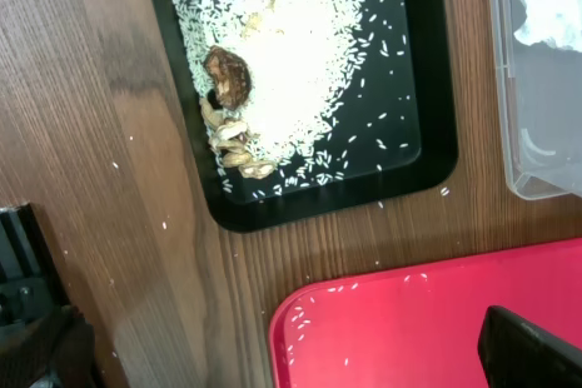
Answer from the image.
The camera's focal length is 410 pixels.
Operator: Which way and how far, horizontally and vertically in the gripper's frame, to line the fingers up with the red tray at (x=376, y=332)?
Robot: The gripper should go 3.3 in right and 8.6 in down.
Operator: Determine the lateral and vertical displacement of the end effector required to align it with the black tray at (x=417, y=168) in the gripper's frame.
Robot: Go 4.3 in right and 2.6 in down.
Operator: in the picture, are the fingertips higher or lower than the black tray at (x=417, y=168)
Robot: In the picture, the fingertips appear lower than the black tray at (x=417, y=168).
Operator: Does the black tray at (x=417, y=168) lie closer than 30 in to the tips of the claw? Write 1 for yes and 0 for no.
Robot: 1
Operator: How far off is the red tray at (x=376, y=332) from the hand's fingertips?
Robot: It's 12.4 in.
